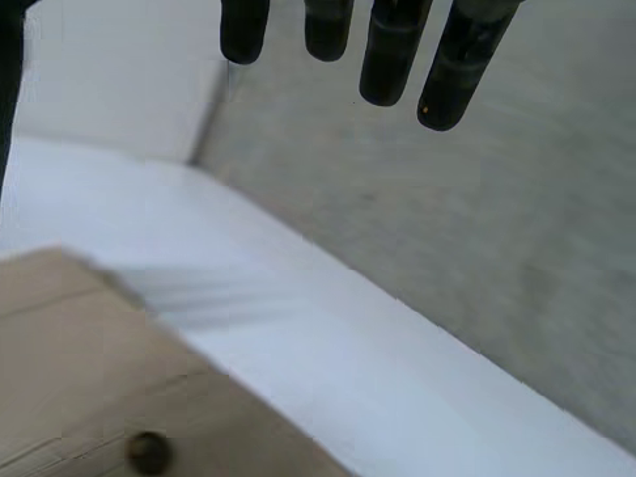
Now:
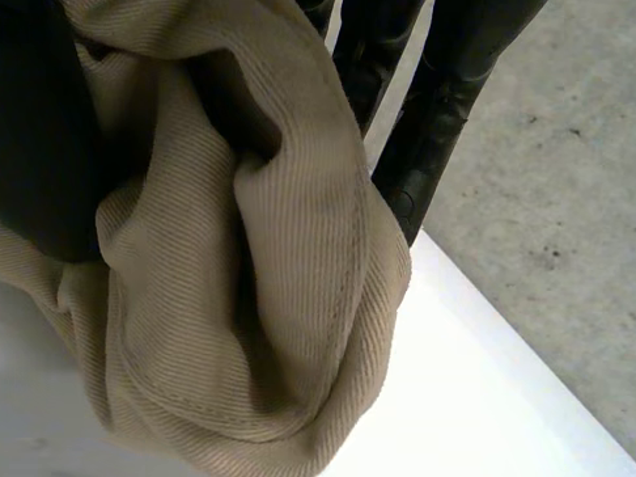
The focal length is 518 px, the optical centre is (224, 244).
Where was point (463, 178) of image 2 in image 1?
[577, 346]
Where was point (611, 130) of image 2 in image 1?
out of view
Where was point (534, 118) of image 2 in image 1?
[629, 278]
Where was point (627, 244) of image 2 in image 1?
out of view
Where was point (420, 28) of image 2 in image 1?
[478, 210]
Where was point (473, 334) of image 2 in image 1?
out of view
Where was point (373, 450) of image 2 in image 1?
out of view
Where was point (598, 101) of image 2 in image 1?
out of view
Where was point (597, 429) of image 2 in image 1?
out of view
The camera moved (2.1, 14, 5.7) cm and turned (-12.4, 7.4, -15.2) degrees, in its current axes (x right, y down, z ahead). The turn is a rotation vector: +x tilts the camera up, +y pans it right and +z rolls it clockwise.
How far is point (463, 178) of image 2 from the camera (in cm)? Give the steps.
In image 1: (577, 346)
Lens distortion: small
With the camera's turn undone = (577, 346) rotated by (12.4, -7.4, 15.2) degrees = (457, 302)
Parallax in y = 302 - 178 = 124 px
Pixels from centre = 302 - 244 = 58 px
Depth = (focal length * move down - pixels from centre * move ahead) / parallax = (518 * 14 - 58 * 5.7) / 124 = (7252 - 330.6) / 124 = 6921.4 / 124 = 55.8 cm
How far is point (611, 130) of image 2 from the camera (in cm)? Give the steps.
In image 1: out of view, so can't triangulate
Depth: about 47.1 cm
